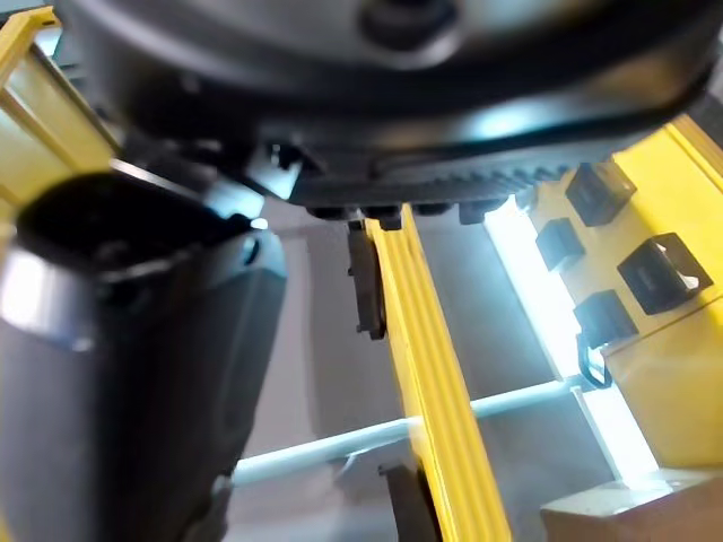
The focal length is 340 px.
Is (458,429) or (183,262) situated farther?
(458,429)

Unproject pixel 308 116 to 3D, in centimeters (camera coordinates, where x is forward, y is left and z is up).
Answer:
(4.3, 0.8, 2.0)

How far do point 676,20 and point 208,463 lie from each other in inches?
3.59

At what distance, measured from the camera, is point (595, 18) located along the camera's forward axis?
0.04 meters

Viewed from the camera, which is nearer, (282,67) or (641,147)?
(282,67)

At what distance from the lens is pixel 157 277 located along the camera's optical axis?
46 millimetres

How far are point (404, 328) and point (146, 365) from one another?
0.992 ft

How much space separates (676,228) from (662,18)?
687mm

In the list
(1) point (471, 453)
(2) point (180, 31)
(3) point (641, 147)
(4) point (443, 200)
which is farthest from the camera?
(3) point (641, 147)

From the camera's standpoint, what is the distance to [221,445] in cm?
6.1

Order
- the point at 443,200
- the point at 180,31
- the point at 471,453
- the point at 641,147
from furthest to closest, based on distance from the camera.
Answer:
the point at 641,147, the point at 471,453, the point at 443,200, the point at 180,31

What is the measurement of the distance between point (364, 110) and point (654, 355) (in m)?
0.81

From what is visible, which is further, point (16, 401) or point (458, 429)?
point (458, 429)

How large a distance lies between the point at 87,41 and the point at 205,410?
53mm

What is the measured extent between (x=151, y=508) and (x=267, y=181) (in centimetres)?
5.3

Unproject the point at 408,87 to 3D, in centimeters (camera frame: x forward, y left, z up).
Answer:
(4.1, -0.5, 2.3)

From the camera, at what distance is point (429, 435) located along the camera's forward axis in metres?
0.30

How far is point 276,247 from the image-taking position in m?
0.07

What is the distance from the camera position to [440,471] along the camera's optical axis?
0.927 feet

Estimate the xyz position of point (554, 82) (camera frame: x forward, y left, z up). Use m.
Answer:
(0.041, -0.022, 0.023)

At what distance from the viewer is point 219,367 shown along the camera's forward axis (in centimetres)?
5.7

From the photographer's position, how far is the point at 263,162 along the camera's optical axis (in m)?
0.05

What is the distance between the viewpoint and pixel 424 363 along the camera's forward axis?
0.32m
